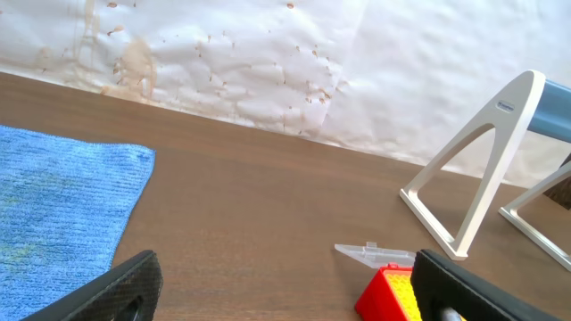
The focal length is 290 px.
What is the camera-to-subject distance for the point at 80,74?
20.69 inches

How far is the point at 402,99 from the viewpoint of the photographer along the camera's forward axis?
67.0cm

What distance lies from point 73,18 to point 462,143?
0.679m

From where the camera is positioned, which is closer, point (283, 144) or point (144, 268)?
point (144, 268)

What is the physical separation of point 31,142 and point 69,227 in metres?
0.163

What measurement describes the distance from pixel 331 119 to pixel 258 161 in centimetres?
23.5

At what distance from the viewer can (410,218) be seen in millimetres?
509

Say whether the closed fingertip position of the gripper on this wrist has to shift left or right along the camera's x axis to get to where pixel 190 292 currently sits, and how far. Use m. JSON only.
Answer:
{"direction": "left", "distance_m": 0.083}

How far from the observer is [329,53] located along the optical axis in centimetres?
58.7

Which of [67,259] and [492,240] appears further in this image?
[492,240]

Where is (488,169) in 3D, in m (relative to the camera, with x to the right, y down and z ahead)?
(0.301, 0.012, 0.414)

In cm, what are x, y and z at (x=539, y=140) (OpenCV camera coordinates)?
(73.8, -6.0, 81.6)

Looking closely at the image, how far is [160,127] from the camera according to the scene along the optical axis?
50.4 cm

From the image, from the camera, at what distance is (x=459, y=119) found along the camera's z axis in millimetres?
726

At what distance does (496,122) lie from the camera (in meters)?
0.415

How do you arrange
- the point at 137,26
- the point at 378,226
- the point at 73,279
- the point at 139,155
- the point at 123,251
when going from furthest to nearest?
the point at 137,26
the point at 378,226
the point at 139,155
the point at 123,251
the point at 73,279

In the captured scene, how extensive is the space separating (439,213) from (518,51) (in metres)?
0.447

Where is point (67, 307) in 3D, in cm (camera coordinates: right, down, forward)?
(-4.8, 3.3, 6.4)

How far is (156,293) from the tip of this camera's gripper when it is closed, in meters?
0.044

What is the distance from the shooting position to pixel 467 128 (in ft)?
1.501

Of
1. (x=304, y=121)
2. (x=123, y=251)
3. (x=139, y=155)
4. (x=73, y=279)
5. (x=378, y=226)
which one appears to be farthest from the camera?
(x=304, y=121)

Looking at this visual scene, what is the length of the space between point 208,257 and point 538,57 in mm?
865

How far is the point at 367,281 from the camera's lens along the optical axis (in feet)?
1.143

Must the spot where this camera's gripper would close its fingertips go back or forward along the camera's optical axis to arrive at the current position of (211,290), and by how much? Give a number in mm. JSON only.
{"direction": "forward", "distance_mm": 178}

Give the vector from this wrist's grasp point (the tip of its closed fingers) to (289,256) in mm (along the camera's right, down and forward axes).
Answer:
(11, 77, 247)

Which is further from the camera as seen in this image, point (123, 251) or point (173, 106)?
point (173, 106)

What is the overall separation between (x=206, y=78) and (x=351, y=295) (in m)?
0.457
